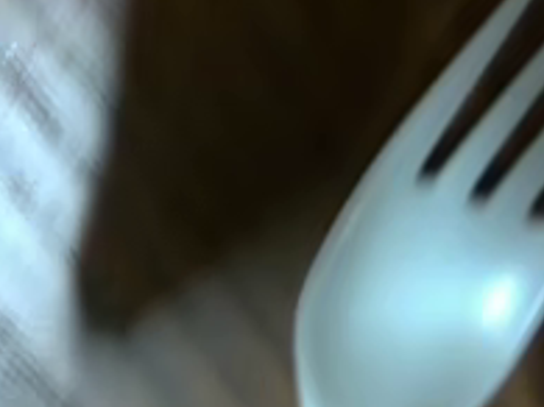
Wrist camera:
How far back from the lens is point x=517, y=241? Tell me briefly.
Its depth is about 3.9 inches.
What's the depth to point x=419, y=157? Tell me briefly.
It's roughly 3.7 inches from the lens.
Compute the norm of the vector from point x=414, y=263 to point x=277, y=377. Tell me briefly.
The distance is about 0.9 inches.
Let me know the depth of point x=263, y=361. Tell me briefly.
4.3 inches, roughly.
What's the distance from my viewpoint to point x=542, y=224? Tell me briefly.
It's roughly 3.9 inches from the lens.
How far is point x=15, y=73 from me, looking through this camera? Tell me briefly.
Roughly 3.7 inches from the viewpoint.
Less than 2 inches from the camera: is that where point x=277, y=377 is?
no
